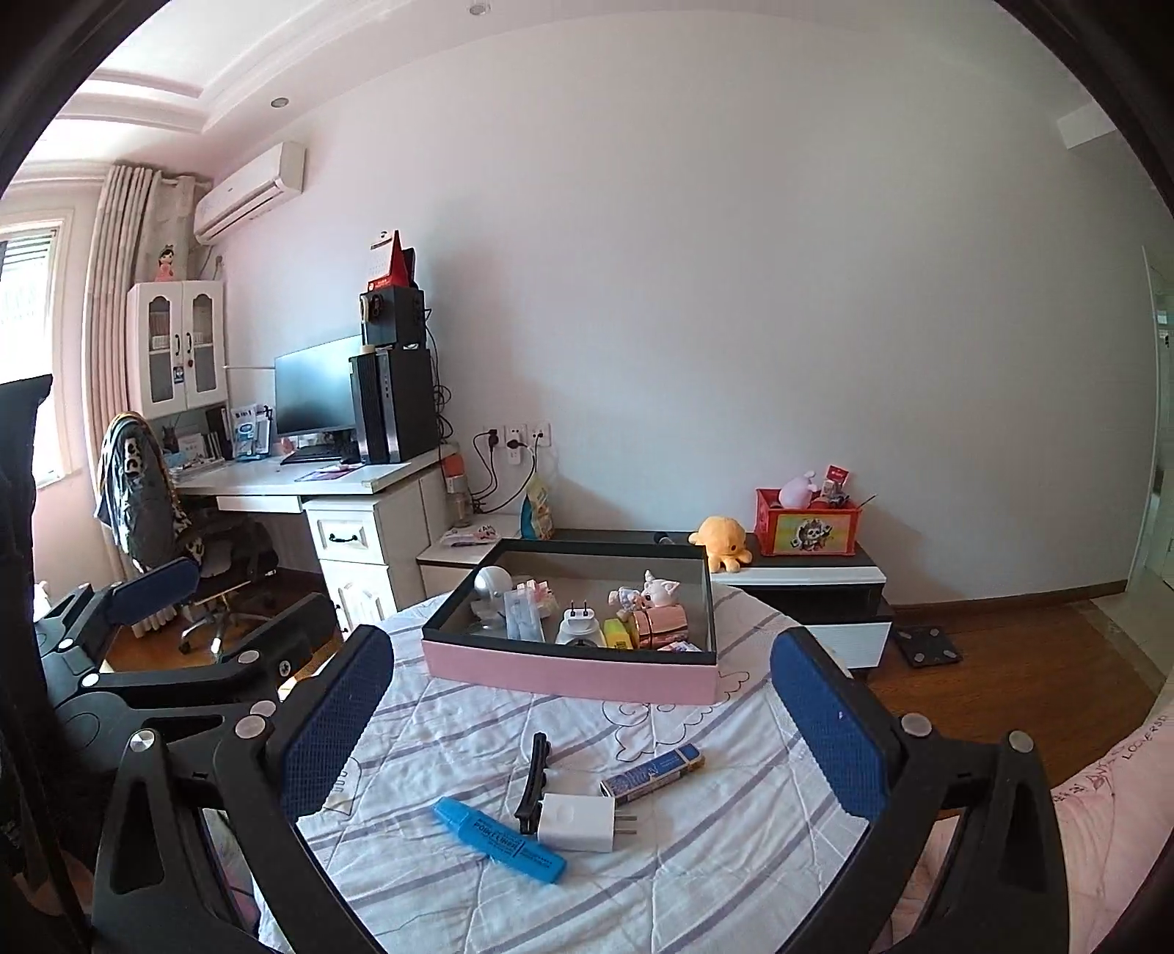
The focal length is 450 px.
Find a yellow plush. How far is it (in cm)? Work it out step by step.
Pixel: (723, 540)
Edge pixels: (704, 520), (742, 567)
Span in pixels = sqrt((742 - 704)^2 + (567 - 520)^2) = 60 px
Real span: about 18.3 cm
Depth = focal length * real span / span in pixels = 450 * 18.3 / 60 = 137.2 cm
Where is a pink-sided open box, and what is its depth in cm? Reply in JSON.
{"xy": [573, 677], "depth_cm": 39.0}
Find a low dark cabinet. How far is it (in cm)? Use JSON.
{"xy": [808, 580], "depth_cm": 118.5}
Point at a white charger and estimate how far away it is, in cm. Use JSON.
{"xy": [580, 823], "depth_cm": 24.3}
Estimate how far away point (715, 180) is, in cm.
122.5
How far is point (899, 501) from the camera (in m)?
1.398
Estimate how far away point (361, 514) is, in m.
1.210
